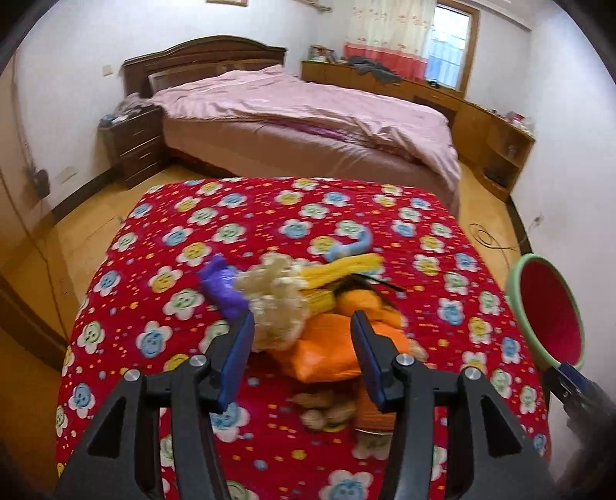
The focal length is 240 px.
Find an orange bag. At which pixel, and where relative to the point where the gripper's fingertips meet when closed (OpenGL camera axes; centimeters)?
(327, 346), offset (1.7, -3.5, -3.9)

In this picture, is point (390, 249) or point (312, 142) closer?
point (390, 249)

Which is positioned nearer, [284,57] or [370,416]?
[370,416]

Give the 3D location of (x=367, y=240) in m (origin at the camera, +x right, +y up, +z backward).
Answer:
(0.076, 0.017, -0.283)

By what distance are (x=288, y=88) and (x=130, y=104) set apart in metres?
1.283

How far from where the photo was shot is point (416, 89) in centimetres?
222.9

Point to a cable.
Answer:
(489, 235)

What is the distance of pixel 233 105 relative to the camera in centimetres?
112.2

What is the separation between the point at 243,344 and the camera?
0.308 feet

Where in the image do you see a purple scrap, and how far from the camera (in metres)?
(221, 285), 0.214 metres

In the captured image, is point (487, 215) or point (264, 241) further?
point (487, 215)

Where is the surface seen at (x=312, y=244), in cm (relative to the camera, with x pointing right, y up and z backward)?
(0.8, 1.2, -29.1)

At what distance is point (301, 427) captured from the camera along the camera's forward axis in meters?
0.149

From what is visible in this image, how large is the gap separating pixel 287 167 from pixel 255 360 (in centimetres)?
98.5

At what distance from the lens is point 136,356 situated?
16.8 cm

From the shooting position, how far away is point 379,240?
30.8 centimetres

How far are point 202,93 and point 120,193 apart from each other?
961 millimetres

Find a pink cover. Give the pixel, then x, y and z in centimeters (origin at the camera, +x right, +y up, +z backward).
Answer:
[308, 115], at (1.5, 62.4, -93.7)

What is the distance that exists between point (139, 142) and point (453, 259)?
1.860 metres

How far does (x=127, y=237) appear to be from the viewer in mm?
274

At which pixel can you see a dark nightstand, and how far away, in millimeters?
[135,142], 1205 millimeters

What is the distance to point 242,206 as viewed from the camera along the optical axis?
0.337 metres

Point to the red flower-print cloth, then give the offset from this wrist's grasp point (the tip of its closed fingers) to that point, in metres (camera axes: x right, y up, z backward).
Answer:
(185, 215), offset (-0.176, 0.091, -0.183)
